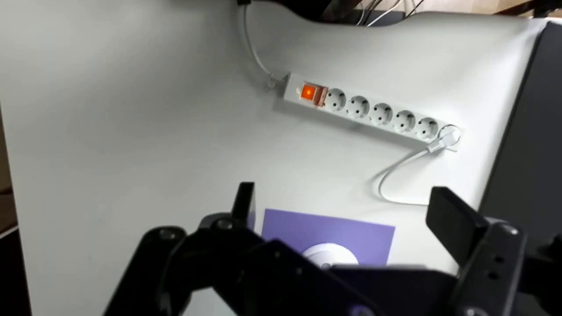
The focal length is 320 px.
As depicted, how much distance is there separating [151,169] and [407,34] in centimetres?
52.1

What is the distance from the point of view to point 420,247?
65.5 cm

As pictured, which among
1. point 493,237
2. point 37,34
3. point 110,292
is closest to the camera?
point 493,237

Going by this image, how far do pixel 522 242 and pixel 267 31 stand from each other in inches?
20.38

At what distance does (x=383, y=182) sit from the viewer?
0.618m

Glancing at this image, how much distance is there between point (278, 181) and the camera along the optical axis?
2.019ft

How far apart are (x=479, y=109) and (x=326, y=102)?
288 mm

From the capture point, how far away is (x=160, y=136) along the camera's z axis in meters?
0.589

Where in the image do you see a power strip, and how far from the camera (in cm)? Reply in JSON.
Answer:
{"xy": [371, 113], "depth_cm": 56.0}

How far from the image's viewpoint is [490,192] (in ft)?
2.028

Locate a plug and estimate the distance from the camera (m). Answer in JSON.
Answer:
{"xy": [447, 140], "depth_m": 0.550}

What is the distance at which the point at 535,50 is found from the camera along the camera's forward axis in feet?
1.848

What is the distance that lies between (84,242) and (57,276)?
9.9cm

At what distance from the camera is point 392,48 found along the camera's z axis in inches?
22.14

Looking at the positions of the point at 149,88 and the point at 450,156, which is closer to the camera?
the point at 149,88

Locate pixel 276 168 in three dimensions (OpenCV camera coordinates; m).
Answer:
(-0.012, 0.016, 0.609)

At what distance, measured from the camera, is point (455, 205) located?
0.448 ft

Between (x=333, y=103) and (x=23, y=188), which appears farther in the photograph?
(x=23, y=188)

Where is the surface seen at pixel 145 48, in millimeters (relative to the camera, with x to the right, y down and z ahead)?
(-236, -190, 553)
